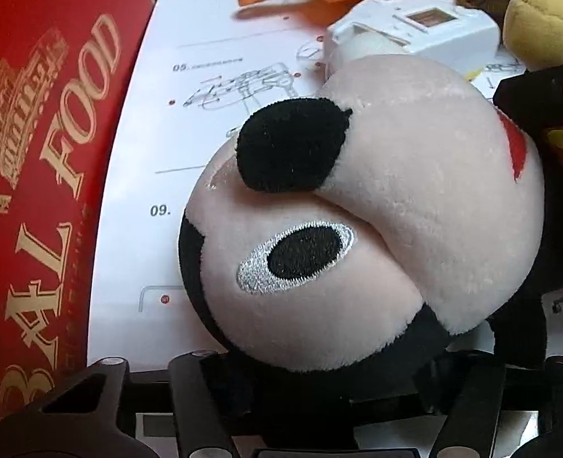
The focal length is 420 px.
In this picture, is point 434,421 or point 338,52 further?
point 338,52

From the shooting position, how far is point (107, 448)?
6.2cm

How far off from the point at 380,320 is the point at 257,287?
0.086 ft

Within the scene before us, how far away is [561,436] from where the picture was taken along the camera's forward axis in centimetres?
5.5

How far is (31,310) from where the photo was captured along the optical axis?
0.154 m

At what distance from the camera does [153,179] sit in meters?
0.223

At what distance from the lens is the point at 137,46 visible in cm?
28.1

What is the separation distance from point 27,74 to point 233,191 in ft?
0.438

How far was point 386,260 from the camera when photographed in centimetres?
8.1

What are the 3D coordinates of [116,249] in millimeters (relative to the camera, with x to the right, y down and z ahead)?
(-85, 10, 206)

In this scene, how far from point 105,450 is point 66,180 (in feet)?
0.534

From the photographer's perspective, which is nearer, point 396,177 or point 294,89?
point 396,177

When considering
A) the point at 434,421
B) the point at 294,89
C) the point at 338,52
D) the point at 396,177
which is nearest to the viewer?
the point at 396,177

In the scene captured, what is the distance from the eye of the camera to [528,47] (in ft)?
0.362

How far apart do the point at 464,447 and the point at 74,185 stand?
20.5 cm

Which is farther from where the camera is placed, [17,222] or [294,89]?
[294,89]

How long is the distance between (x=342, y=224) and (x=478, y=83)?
195 mm

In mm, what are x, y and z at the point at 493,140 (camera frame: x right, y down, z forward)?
(44, -19, 80)

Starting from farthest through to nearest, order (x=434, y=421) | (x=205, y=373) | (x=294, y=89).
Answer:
(x=294, y=89) > (x=434, y=421) > (x=205, y=373)

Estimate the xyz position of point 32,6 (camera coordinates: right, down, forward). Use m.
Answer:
(-0.117, -0.100, 0.148)

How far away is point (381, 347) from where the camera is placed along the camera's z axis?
0.084 metres

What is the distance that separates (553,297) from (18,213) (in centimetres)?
23.6

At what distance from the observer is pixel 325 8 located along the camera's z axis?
275 mm
